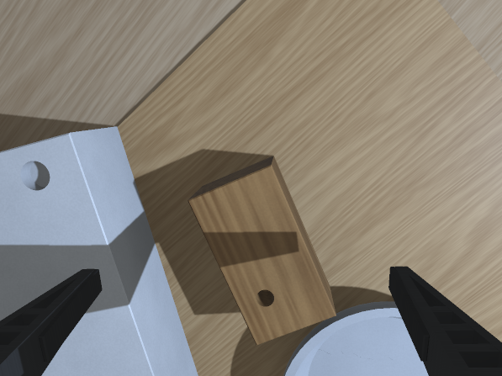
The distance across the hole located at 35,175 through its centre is 11 mm.
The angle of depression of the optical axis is 78°.
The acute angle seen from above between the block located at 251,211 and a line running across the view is 66°.
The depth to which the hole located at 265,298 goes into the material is 15 mm.
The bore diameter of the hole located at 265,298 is 8 mm.
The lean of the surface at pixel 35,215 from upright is 90°.
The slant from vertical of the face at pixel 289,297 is 90°.
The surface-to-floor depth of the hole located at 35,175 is 7 mm.
